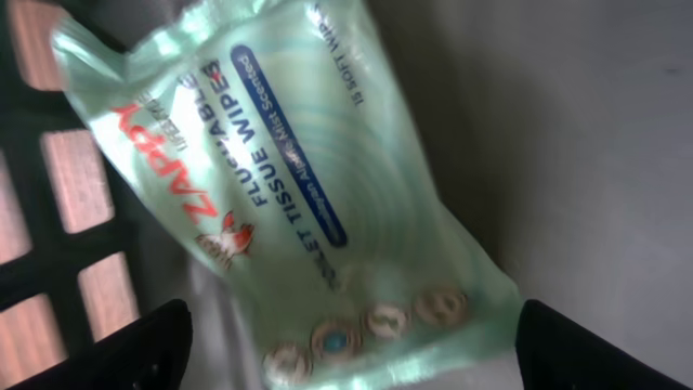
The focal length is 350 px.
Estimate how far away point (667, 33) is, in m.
0.086
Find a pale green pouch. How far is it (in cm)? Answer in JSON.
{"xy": [246, 117], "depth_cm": 7.6}
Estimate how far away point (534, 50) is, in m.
0.090
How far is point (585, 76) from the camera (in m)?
0.091
